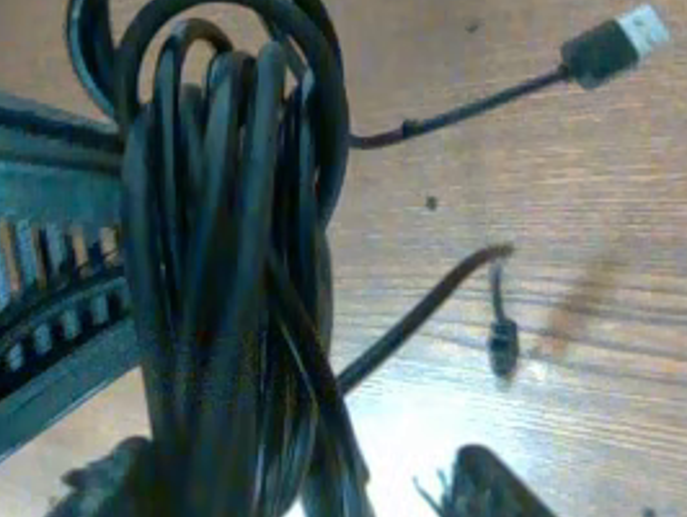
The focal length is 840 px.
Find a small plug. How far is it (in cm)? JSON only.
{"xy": [615, 45], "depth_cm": 29.7}
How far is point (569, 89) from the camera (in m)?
0.310
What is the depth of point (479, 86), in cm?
33.6
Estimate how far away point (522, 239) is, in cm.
32.4
